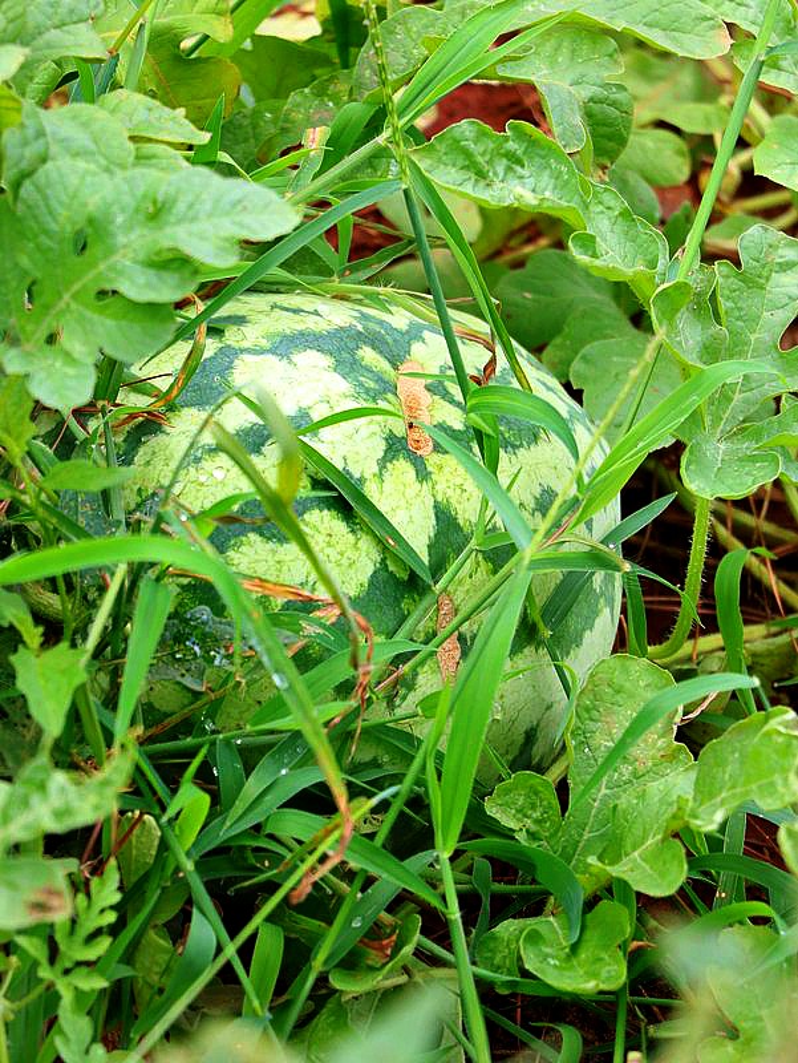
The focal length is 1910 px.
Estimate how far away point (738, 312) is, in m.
0.925
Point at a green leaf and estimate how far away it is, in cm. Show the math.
Pixel: (476, 706)
Endpoints: (441, 847), (521, 568)
Span in pixels = √((521 - 441)² + (847 - 568)²) = 290 px
Real span ≈ 11.4 cm
Distance = focal length × real span / span in pixels = 1910 × 11.4 / 290 = 75.1 cm
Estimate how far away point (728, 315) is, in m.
0.924
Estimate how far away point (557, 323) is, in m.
1.209
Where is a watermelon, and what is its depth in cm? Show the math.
Pixel: (389, 477)
Endpoints: (170, 350), (588, 669)
Span in pixels = √((588 - 170)² + (669 - 350)²) = 526 px
Real span ≈ 24.4 cm
Distance = focal length × real span / span in pixels = 1910 × 24.4 / 526 = 88.6 cm
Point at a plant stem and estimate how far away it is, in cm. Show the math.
Pixel: (689, 583)
Endpoints: (671, 655), (708, 498)
Span in pixels = √((708 - 671)² + (655 - 498)²) = 161 px
Real span ≈ 8.0 cm
Distance = focal length × real span / span in pixels = 1910 × 8.0 / 161 = 94.9 cm
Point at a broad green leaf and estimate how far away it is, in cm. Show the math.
Pixel: (627, 785)
Endpoints: (622, 655), (630, 884)
Span in pixels = √((630 - 622)² + (884 - 655)²) = 229 px
Real span ≈ 9.9 cm
Distance = focal length × real span / span in pixels = 1910 × 9.9 / 229 = 82.6 cm
